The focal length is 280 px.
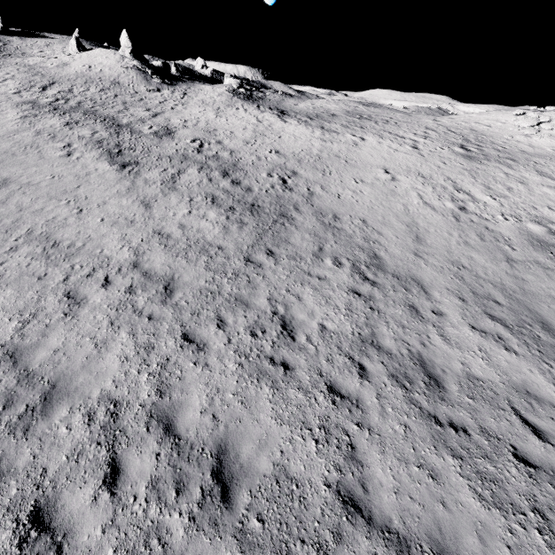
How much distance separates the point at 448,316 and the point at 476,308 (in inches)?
54.0

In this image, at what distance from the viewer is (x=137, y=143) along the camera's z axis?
63.8 feet

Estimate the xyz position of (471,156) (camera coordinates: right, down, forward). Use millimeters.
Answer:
(16469, -10307, 24166)

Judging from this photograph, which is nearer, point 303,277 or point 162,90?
point 303,277

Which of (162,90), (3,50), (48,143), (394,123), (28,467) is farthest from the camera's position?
(3,50)

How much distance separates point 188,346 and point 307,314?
12.1 ft

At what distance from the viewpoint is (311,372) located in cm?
730

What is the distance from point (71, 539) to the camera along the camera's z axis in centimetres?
439

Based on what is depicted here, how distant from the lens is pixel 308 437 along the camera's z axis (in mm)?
6010

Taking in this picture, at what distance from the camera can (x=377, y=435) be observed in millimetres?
6196

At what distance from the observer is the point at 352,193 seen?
55.7ft

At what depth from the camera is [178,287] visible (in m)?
9.36

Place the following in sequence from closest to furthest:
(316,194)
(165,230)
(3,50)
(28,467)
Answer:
(28,467) → (165,230) → (316,194) → (3,50)

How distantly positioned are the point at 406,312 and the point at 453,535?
5.86 meters

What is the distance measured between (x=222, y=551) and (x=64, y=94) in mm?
38569

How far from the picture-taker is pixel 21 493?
188 inches

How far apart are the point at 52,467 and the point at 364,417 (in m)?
6.21

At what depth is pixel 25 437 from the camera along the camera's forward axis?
5.45m

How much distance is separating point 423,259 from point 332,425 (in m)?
9.07

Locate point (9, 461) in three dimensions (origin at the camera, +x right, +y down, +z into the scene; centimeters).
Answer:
(-484, 332, 511)

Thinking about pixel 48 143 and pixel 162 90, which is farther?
pixel 162 90

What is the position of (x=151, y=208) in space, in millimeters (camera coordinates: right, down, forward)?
(-5845, -3180, 13077)

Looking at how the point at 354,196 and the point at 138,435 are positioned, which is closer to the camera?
the point at 138,435
